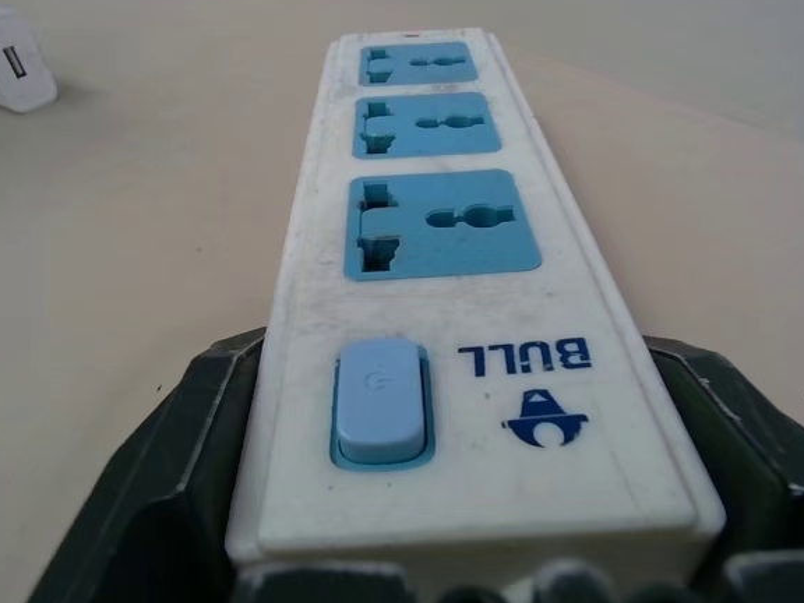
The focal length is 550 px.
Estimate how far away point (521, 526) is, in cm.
6.0
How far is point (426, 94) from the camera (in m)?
0.140
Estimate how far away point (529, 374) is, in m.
0.071
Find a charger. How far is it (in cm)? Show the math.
Location: (3, 73)
Edge pixels: (9, 10), (9, 109)
Apparent size = 109 - 10 = 99 px
Real size ≈ 3.9 cm
Depth = focal length × real size / apparent size = 550 × 3.9 / 99 = 21.7 cm
